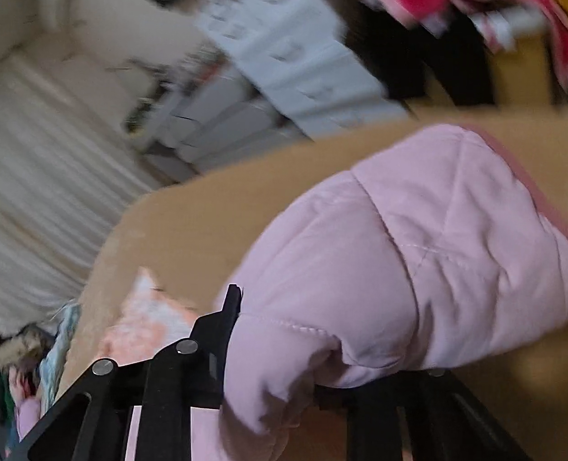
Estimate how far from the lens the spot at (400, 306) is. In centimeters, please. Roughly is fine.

7 centimetres

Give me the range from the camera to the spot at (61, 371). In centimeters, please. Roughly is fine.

73 centimetres

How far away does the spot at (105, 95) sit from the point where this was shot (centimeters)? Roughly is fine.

214 centimetres

